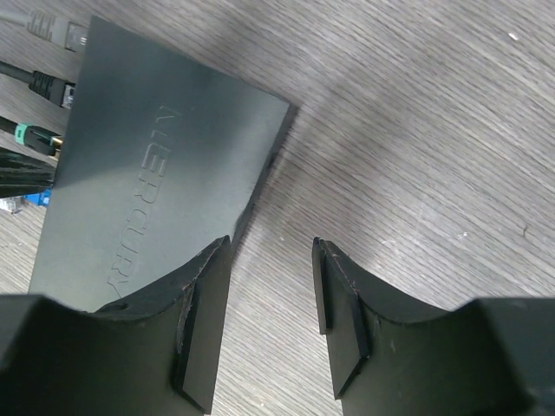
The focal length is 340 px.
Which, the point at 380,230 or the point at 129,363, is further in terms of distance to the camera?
the point at 380,230

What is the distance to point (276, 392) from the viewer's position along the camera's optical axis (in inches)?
8.21

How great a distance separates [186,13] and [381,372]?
0.177 m

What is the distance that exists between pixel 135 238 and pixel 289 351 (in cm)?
10.9

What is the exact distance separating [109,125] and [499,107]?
0.181 metres

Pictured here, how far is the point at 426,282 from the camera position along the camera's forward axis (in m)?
0.176

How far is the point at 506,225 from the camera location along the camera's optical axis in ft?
0.535

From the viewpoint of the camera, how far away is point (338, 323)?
0.102 m

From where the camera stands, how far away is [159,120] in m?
0.156

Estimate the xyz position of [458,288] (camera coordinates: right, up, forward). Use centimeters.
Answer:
(9.3, -4.2, 17.4)

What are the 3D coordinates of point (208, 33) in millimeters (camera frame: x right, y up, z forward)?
(-35, 87, 168)

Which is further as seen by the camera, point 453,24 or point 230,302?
point 230,302

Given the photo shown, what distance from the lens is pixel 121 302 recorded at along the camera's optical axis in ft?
0.262

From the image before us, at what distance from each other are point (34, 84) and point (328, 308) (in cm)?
18.3

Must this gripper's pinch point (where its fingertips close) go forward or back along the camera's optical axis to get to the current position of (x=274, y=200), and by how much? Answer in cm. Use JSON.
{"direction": "forward", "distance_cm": 3.2}

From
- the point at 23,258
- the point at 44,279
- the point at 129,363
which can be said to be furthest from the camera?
the point at 23,258

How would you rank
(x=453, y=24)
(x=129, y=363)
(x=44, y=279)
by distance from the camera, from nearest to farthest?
(x=129, y=363) < (x=453, y=24) < (x=44, y=279)

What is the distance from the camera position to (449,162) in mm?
161

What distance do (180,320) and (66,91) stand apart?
0.153 meters

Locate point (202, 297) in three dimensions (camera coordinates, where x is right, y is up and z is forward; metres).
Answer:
(-0.021, -0.025, 0.094)

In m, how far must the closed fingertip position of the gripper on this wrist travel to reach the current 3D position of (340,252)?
0.034

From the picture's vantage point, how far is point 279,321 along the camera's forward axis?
19.7 cm

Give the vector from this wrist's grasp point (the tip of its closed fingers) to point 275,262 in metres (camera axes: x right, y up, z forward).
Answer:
(0.001, -0.012, 0.040)

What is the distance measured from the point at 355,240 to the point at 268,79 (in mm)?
93

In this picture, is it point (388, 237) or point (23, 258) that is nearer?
point (388, 237)

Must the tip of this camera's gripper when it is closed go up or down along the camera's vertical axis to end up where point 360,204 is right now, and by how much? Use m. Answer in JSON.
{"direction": "up", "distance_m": 0.019}

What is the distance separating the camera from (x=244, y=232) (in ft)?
0.615
